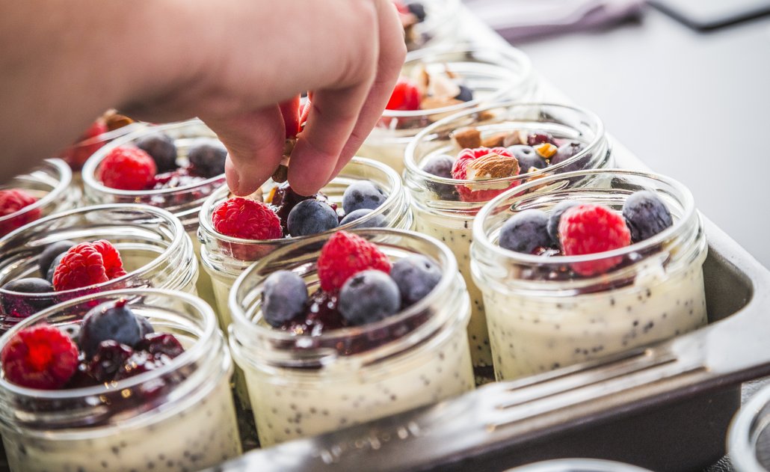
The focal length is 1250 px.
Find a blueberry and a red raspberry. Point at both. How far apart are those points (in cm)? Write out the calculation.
Blueberry: pixel (109, 326), depth ≈ 39.3 cm
Red raspberry: pixel (348, 259), depth ≈ 39.6 cm
Offset across the image ≈ 7.8 cm
Depth offset = 39.6 − 39.3 = 0.3 cm
Distance = √(offset across the image² + depth offset²) = √(7.8² + 0.3²) = 7.8 cm
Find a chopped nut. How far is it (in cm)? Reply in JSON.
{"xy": [491, 168], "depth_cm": 45.3}
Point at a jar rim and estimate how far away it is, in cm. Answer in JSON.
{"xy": [584, 258], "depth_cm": 38.5}
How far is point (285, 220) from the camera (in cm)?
45.4
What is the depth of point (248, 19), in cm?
36.3
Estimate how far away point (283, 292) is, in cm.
39.2
